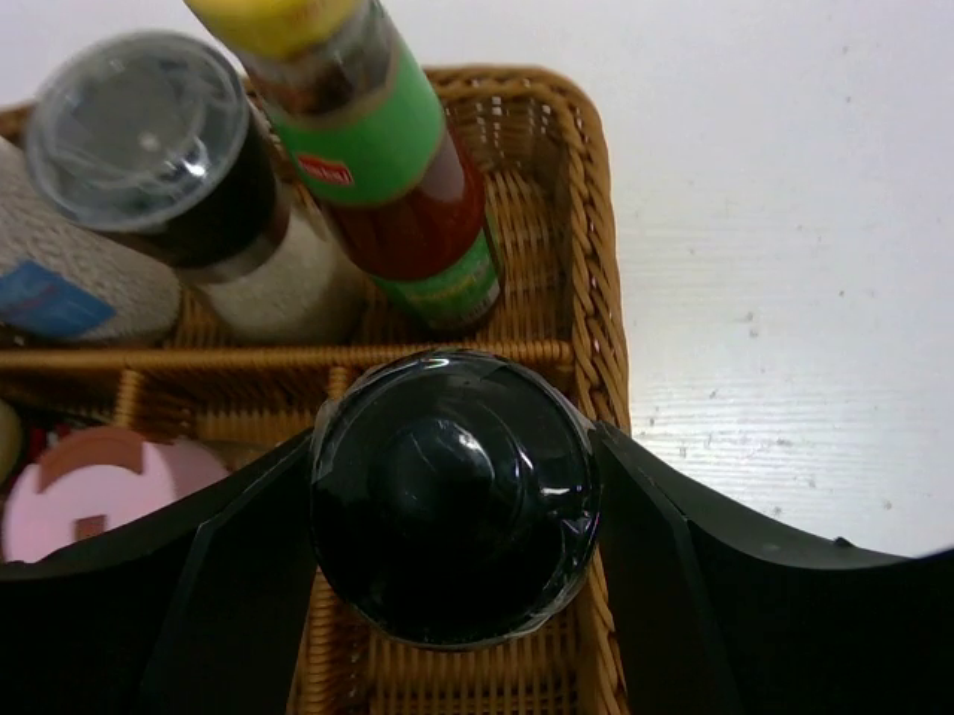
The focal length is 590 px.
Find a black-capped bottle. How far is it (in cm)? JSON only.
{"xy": [447, 514], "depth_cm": 10.3}
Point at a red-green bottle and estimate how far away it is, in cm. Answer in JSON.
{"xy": [395, 164], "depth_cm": 14.4}
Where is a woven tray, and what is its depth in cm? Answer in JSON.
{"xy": [589, 268], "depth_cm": 21.9}
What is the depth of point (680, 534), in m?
0.080
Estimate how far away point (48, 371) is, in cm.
23.3
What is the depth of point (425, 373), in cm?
11.2
